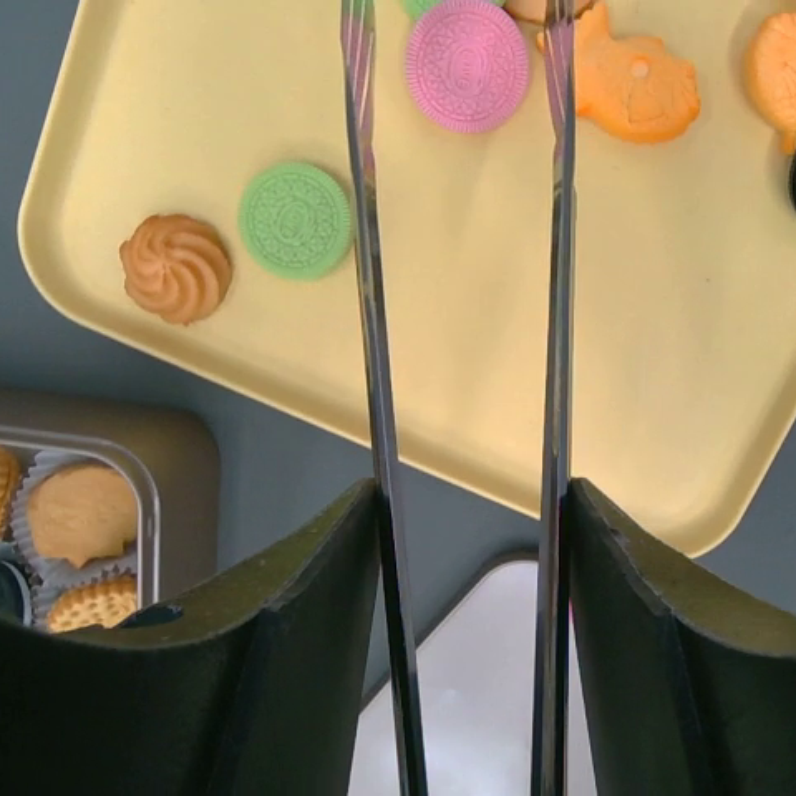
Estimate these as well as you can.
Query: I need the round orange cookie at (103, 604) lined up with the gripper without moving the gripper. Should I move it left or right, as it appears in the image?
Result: right
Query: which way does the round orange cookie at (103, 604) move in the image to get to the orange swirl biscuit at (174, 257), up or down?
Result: up
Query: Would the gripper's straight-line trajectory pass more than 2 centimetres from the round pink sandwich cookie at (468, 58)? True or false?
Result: true
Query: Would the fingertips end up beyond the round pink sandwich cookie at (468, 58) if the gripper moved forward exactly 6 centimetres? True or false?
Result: false
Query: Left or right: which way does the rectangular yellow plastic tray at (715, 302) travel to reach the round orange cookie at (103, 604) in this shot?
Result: left
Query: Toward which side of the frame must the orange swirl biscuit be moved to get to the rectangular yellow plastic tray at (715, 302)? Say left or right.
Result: right
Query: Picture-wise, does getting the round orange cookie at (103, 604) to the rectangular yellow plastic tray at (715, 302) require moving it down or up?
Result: up
